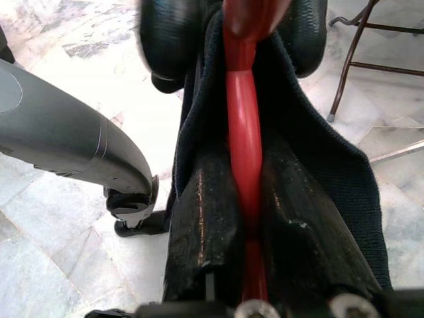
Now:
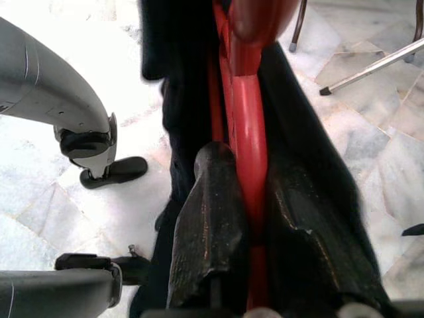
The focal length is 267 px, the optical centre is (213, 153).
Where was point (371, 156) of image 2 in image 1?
[415, 238]
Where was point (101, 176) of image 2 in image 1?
[134, 227]
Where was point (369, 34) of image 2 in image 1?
[410, 111]
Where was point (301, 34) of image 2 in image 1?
[339, 106]
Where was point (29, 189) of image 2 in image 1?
[67, 230]
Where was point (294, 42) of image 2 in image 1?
[332, 113]
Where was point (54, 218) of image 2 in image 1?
[84, 261]
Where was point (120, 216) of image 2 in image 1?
[145, 269]
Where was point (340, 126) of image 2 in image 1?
hidden
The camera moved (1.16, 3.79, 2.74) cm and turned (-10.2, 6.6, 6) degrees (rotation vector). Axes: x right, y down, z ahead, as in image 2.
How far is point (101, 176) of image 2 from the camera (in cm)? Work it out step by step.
In image 1: (134, 227)
Lens distortion: small
Corrected for the turn = (134, 227) rotated by (10.2, -6.6, -6) degrees = (109, 189)
Disparity in y = 189 - 176 = 13 px
Pixels from centre = 189 - 153 = 36 px
Depth = (focal length · move down - pixels from centre · move ahead) / disparity = (267 · 3.79 - 36 · 2.74) / 13 = (1011.93 - 98.64) / 13 = 913.29 / 13 = 70.3 cm
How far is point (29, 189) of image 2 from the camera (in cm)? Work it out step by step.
In image 1: (67, 230)
Lens distortion: small
Corrected for the turn = (67, 230) rotated by (10.2, -6.6, -6) degrees = (38, 201)
Disparity in y = 201 - 189 = 12 px
Pixels from centre = 201 - 153 = 48 px
Depth = (focal length · move down - pixels from centre · move ahead) / disparity = (267 · 3.79 - 48 · 2.74) / 12 = (1011.93 - 131.52) / 12 = 880.41 / 12 = 73.4 cm
